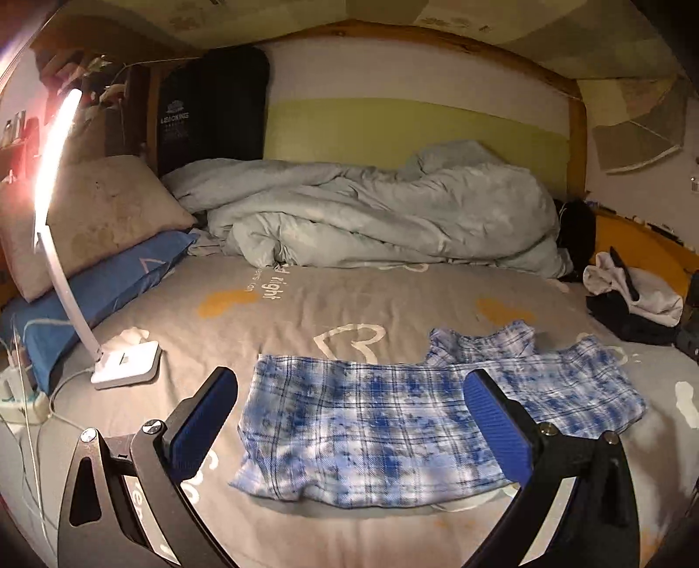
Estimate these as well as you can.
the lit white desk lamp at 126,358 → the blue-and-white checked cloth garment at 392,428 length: 390 millimetres
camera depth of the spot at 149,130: 771 millimetres
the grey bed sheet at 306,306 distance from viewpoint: 526 millimetres
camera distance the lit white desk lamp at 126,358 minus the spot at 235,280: -307 millimetres
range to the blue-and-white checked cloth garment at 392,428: 239 millimetres
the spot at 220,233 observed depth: 724 millimetres
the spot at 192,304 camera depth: 504 millimetres
